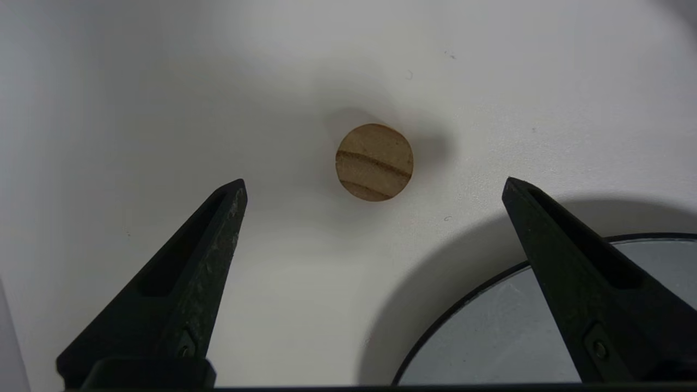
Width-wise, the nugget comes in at 1.3 inches.
